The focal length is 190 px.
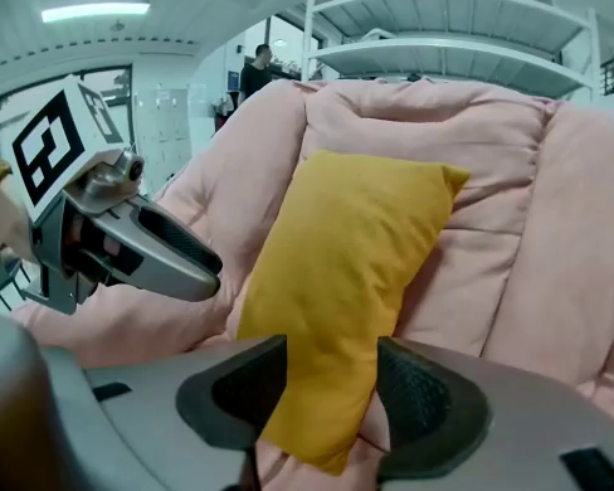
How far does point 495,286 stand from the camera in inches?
5.49

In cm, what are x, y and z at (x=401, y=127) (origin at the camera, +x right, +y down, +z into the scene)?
(11.1, -14.4, 19.1)

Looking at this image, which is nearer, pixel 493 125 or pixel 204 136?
pixel 493 125

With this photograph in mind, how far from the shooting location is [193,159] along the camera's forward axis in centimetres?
30.1

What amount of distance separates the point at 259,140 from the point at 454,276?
1.131 ft

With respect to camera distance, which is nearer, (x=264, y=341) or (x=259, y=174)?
(x=264, y=341)

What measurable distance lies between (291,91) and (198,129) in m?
4.006

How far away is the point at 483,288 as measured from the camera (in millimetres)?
145

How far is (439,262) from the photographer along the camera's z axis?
18.3 centimetres

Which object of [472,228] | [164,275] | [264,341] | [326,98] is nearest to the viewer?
[264,341]

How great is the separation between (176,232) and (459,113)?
334mm

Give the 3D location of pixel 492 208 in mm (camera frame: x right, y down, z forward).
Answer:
(200, -41, 148)

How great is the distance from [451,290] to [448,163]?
141mm

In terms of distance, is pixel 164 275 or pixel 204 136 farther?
pixel 204 136

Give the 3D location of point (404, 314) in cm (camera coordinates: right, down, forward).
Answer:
(10.9, 7.9, 19.3)

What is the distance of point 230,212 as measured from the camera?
0.299 m

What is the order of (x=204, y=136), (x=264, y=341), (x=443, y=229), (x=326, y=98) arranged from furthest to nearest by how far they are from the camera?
(x=204, y=136)
(x=326, y=98)
(x=443, y=229)
(x=264, y=341)

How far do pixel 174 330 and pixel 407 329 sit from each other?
313mm

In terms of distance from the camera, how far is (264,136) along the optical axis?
0.984ft

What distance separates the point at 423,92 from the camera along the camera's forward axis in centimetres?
17.1

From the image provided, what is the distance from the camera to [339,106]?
0.791 feet

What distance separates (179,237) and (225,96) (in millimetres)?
4771

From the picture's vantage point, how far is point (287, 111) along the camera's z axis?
308mm
